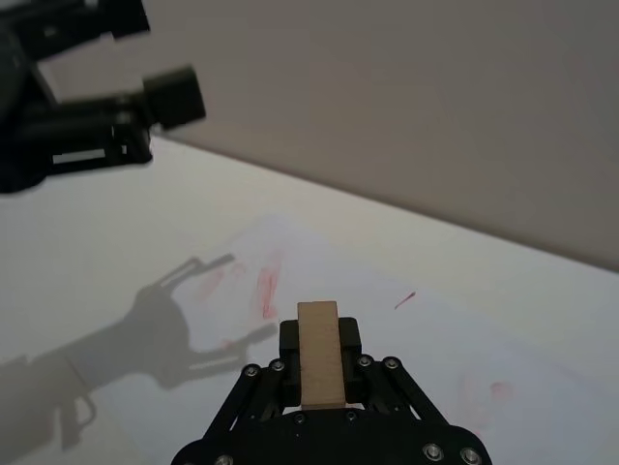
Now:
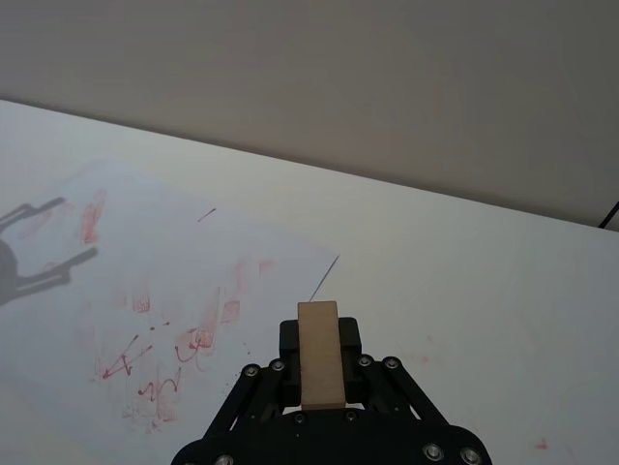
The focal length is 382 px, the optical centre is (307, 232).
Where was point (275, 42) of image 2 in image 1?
[523, 98]
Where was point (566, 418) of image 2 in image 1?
out of view
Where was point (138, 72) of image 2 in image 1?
[325, 122]
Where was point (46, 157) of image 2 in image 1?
[215, 205]
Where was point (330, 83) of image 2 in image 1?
[591, 152]
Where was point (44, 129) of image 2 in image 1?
[212, 174]
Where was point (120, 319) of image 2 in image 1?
hidden
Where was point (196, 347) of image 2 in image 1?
out of view
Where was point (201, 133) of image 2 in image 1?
[381, 192]
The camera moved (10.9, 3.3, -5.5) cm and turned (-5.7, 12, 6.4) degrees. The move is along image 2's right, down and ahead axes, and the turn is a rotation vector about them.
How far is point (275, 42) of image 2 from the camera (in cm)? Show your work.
Same point in image 1: (523, 98)
Lens distortion: small
With the camera's turn undone = (523, 98) rotated by (5.7, -12, -6.4) degrees = (417, 49)
Shift in x = 417 - 275 = 142 px
Pixels from centre = 417 - 307 = 110 px
Depth = (focal length × move right - pixels from centre × move ahead) / shift = (382 × 10.9 - 110 × (-5.5)) / 142 = (4163.8 - (-605)) / 142 = 4768.8 / 142 = 33.6 cm
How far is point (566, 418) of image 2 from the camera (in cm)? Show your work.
Same point in image 1: out of view, so can't triangulate
Estimated depth ≈ 23.6 cm
